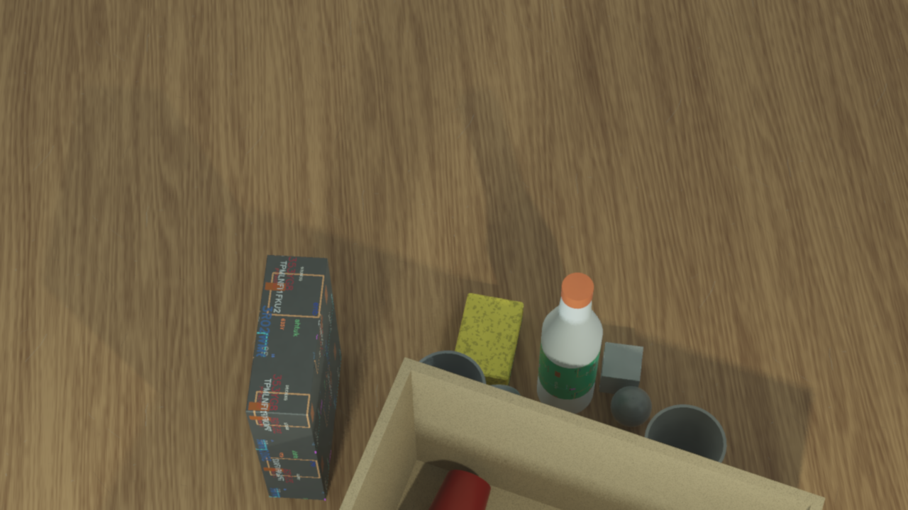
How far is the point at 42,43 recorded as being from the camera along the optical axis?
6.596ft

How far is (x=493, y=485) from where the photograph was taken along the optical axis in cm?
172.6

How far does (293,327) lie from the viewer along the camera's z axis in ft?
5.18

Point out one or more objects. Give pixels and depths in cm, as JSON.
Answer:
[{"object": "bottle", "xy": [570, 348], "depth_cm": 164.0}, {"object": "ball", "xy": [630, 406], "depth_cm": 172.9}]

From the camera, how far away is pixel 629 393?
173.5 cm

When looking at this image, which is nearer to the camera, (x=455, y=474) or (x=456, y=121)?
(x=455, y=474)

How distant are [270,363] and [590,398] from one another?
0.38 metres

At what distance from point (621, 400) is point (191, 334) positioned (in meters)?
0.47

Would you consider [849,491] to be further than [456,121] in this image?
No

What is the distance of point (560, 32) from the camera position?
2.01 metres

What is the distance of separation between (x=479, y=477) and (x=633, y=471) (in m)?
0.18

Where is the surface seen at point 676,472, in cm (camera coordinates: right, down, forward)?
(20.3, 19.8, 153.2)

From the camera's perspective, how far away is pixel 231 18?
2027mm

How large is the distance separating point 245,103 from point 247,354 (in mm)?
327

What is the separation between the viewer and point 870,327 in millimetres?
1818

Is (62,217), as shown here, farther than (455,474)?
Yes

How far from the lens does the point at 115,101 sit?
6.459 ft

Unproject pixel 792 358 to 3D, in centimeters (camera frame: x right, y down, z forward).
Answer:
(36.3, 11.1, 180.0)
